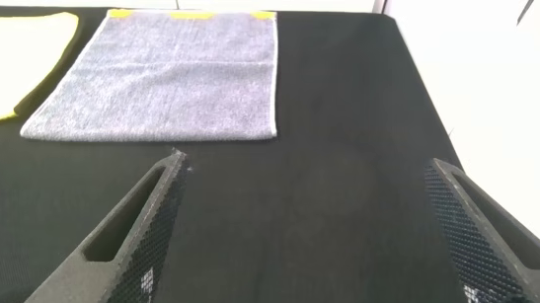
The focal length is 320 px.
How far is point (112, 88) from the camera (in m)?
0.461
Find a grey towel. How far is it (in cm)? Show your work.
Position in the image: (168, 79)
Edges: (65, 75), (275, 75)
Size in the image = 275 - 65 = 210 px
Physical size ~ 31.7 cm
Depth = focal length * physical size / size in the image = 320 * 31.7 / 210 = 48.3 cm
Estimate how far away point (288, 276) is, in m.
0.296
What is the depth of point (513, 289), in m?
0.076
